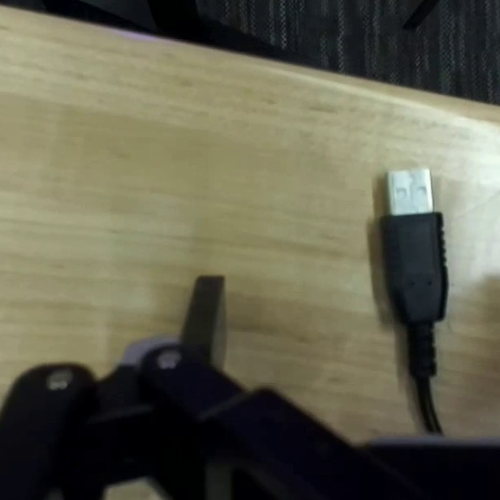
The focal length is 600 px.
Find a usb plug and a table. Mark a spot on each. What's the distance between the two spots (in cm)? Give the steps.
Usb plug: at (414, 262), depth ~ 16.0 cm
Table: at (28, 210), depth ~ 16.1 cm
Offset in the image plane ~ 10.5 cm
Depth offset = 16.1 - 16.0 = 0.1 cm
Distance = sqrt(offset in the image plane**2 + depth offset**2) = sqrt(10.5**2 + 0.1**2) = 10.5 cm
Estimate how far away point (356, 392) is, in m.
0.165
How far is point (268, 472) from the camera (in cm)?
8.1
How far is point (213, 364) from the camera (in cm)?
12.4
